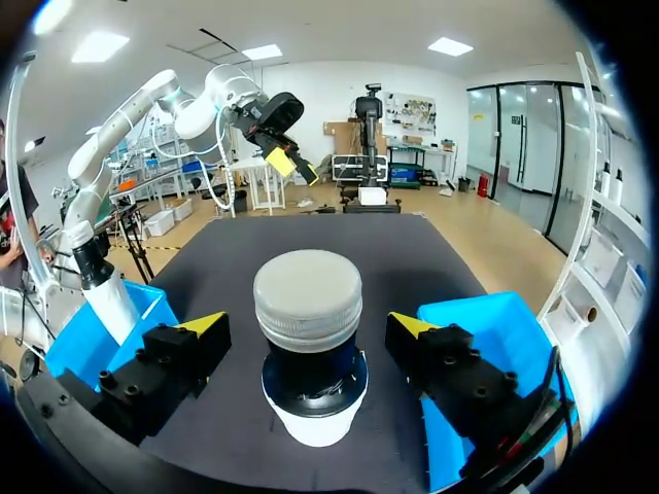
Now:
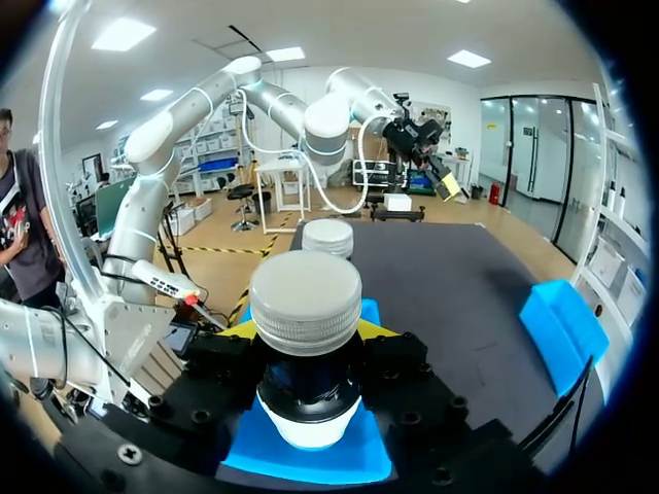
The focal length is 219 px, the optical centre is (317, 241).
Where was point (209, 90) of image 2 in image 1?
[128, 109]
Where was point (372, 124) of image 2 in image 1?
[225, 114]
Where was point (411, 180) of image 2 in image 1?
[393, 174]
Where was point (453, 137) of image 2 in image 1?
[438, 129]
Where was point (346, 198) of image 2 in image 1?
[323, 194]
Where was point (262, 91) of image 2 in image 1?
[174, 99]
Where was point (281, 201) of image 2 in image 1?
[257, 199]
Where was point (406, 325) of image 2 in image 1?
hidden
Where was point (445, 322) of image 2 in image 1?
hidden
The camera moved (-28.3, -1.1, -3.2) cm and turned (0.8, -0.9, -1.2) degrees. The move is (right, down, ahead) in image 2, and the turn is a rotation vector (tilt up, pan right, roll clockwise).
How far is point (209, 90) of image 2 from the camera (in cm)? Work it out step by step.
Same point in image 1: (128, 109)
Lens distortion: too large to triangulate
Estimated depth ≈ 42.2 cm
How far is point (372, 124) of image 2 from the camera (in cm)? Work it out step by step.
Same point in image 1: (225, 114)
Lens distortion: too large to triangulate
Estimated depth ≈ 39.0 cm
